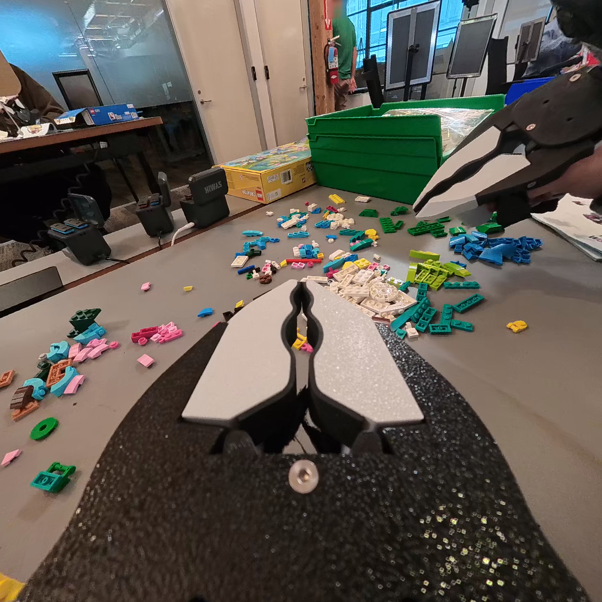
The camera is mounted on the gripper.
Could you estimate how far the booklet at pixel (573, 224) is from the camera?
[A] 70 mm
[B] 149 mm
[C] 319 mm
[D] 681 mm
C
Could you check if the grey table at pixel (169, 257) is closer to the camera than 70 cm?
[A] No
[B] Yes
B
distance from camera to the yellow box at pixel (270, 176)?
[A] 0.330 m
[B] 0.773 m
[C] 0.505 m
C
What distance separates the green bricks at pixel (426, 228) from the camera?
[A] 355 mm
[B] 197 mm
A
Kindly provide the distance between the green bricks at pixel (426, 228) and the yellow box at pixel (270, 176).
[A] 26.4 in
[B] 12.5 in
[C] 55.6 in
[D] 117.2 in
B
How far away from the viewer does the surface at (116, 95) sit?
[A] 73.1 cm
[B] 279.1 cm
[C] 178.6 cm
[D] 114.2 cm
B
